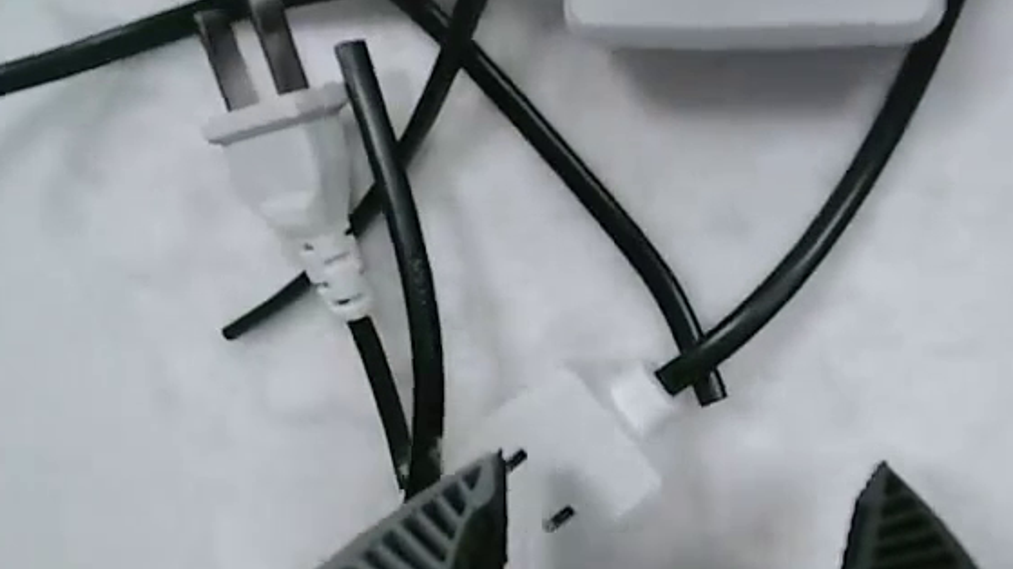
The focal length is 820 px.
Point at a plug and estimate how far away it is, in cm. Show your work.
Position in the image: (285, 140)
Edge pixels: (229, 164), (346, 149)
Size in pixels = √((346 − 229)² + (164 − 149)²) = 118 px
True size ≈ 1.9 cm
Depth = focal length × true size ÷ size in pixels = 820 × 1.9 ÷ 118 = 13.2 cm
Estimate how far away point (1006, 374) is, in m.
0.133
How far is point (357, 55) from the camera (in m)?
0.124
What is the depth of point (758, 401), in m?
0.145
